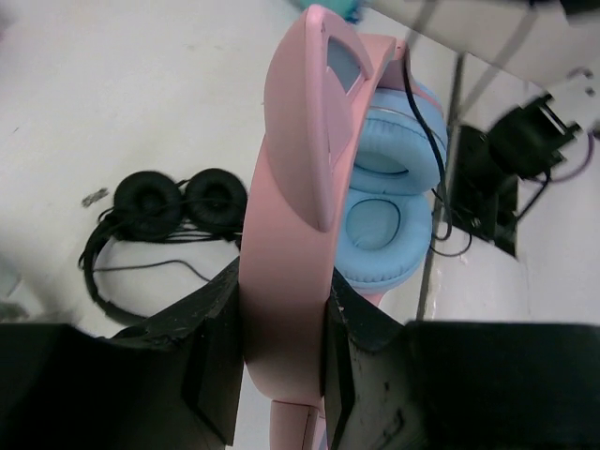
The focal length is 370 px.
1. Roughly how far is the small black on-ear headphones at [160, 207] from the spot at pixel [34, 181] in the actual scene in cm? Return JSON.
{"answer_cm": 14.1}
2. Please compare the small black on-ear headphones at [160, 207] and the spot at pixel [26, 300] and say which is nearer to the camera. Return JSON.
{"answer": "spot at pixel [26, 300]"}
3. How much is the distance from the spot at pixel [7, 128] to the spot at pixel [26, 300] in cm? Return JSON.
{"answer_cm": 21.8}
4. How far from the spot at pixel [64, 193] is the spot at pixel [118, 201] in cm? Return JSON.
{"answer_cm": 7.9}
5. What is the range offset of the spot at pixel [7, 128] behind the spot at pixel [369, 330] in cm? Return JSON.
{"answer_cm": 31.3}
